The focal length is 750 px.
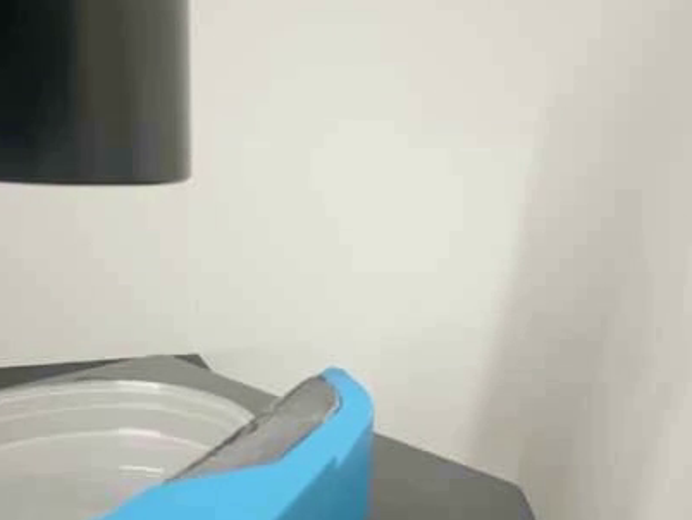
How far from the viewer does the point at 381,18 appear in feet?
1.133

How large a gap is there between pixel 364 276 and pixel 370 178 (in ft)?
0.157

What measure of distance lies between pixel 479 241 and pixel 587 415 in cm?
8.6

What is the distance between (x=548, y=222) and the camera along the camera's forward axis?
0.310 meters

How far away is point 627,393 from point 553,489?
0.054 metres

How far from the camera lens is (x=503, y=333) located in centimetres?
32.7

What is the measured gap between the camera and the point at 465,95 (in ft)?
1.067

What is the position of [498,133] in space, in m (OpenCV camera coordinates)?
(0.063, -0.052, 0.318)

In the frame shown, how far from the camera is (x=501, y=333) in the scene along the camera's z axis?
32.7 cm

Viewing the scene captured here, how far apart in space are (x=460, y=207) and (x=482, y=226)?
0.54 inches

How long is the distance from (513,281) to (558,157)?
5.4 centimetres

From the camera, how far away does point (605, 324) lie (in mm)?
299

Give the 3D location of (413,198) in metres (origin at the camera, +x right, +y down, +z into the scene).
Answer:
(0.031, -0.028, 0.347)

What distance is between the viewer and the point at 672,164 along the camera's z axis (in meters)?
0.277

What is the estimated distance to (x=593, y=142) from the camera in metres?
0.295

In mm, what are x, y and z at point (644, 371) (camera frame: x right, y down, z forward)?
(114, 43, 290)

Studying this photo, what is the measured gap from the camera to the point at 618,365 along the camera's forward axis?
0.972 feet
